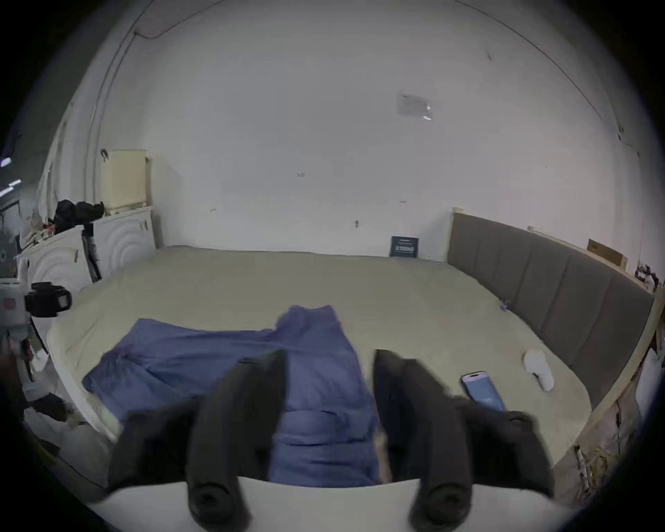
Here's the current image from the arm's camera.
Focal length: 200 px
farther-by point (357, 147) vs point (481, 362) ... 65.3 centimeters.
farther from camera (point (362, 279) vs point (307, 363)) ... Point (362, 279).
deeper of point (271, 329) and point (438, 305) ... Point (438, 305).
point (438, 305) / point (271, 329) distance ... 53.8 centimeters.
depth at point (196, 217) ... 120.7 centimeters.
3D distance between point (357, 147) and point (307, 363) ... 111.6 centimeters.
